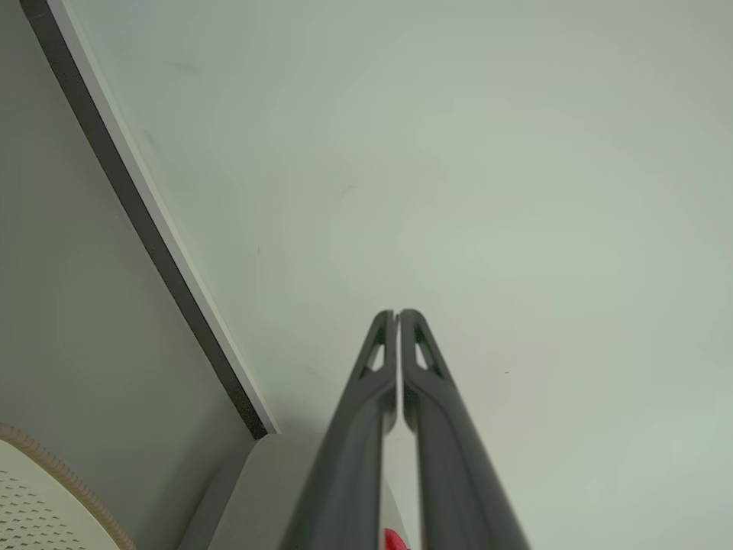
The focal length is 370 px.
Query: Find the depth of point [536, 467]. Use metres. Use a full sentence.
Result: Point [536, 467] has a depth from the camera of 0.842 m.
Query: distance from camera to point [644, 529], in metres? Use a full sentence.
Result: The range from the camera to point [644, 529] is 0.913 m.
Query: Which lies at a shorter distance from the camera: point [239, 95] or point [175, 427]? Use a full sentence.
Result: The nearer to the camera, of point [239, 95] and point [175, 427], is point [239, 95].
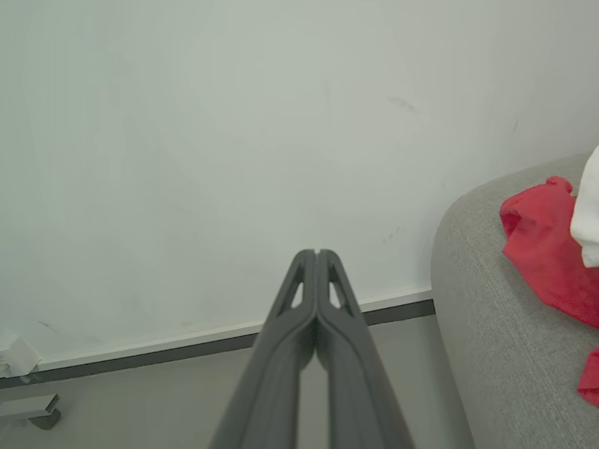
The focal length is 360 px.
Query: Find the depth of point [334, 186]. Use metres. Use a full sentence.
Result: Point [334, 186] has a depth from the camera of 0.621 m.
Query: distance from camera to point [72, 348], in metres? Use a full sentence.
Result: The range from the camera to point [72, 348] is 0.892 m.
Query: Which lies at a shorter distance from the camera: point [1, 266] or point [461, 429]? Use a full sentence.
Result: The nearer to the camera, of point [1, 266] and point [461, 429], is point [461, 429].
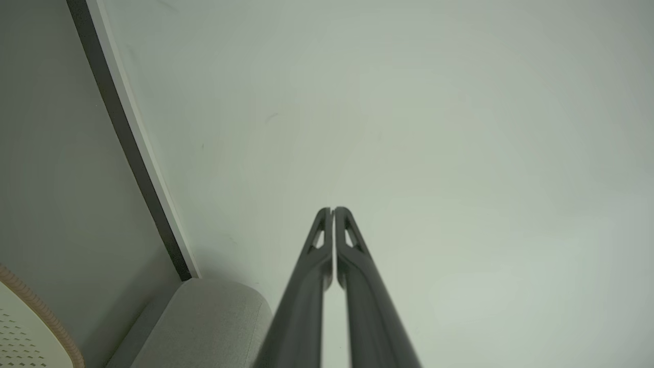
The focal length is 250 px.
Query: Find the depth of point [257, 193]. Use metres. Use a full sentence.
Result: Point [257, 193] has a depth from the camera of 0.654 m.
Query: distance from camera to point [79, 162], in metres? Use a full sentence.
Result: The range from the camera to point [79, 162] is 0.481 m.
